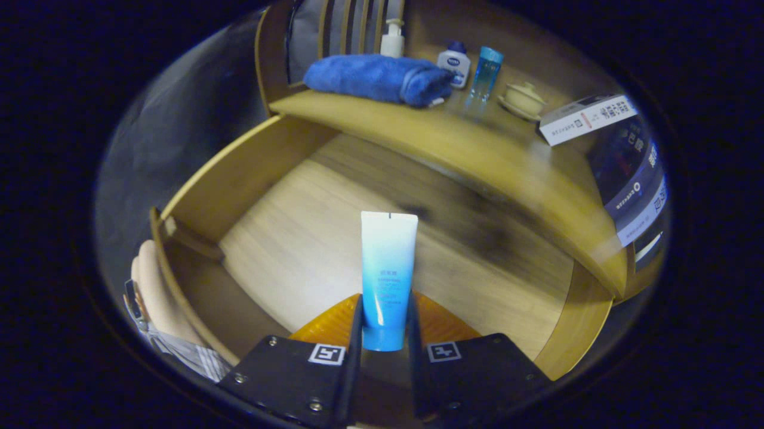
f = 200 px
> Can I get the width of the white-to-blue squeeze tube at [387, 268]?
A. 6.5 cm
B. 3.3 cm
B. 3.3 cm
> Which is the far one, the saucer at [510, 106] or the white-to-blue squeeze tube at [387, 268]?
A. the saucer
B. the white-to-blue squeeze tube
A. the saucer
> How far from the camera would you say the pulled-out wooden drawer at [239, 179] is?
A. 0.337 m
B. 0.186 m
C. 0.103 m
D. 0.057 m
B. 0.186 m
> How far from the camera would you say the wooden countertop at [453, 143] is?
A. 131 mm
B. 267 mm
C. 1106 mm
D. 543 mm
A. 131 mm
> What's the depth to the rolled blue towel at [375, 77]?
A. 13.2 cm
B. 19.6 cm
A. 13.2 cm
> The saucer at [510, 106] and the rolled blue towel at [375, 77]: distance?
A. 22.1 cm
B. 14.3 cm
A. 22.1 cm
